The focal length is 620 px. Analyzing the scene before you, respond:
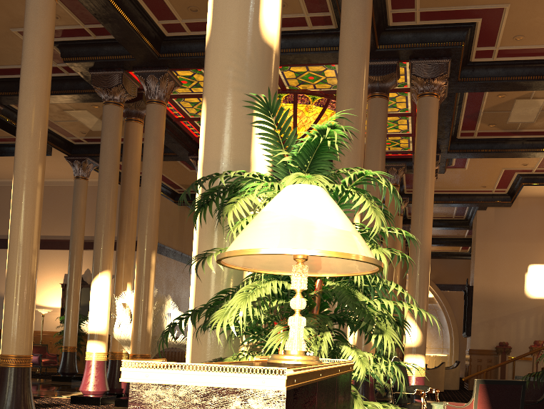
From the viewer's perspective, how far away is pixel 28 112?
8.10 meters

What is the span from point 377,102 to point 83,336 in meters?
13.5

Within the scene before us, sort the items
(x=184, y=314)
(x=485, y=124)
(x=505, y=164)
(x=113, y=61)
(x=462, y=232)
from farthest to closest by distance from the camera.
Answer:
(x=462, y=232), (x=505, y=164), (x=485, y=124), (x=113, y=61), (x=184, y=314)

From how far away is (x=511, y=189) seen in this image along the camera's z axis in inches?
733

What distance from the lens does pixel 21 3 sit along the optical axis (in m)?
10.6

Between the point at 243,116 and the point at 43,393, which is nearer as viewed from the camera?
the point at 243,116

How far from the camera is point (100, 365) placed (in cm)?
1086

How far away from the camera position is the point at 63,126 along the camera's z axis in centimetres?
1593

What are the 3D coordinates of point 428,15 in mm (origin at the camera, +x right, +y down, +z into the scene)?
(2321, -2776, 9916)

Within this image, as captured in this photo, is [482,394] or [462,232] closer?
[482,394]

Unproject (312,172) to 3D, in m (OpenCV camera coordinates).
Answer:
(0.15, -0.12, 2.46)

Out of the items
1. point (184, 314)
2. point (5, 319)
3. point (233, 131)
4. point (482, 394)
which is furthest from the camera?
point (5, 319)

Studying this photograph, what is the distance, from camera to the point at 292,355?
1.47 m

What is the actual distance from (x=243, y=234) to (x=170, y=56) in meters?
10.2

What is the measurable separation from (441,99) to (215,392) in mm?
11228

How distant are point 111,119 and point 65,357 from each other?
7.39 metres

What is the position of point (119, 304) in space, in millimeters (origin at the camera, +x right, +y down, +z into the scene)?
(-2781, 1840, 11470)

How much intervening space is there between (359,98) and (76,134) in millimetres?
10956

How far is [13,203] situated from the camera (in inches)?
311

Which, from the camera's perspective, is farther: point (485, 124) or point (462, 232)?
point (462, 232)

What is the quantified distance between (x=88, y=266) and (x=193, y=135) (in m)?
7.20

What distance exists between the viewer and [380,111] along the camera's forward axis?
1066 cm

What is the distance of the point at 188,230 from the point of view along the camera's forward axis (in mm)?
23154
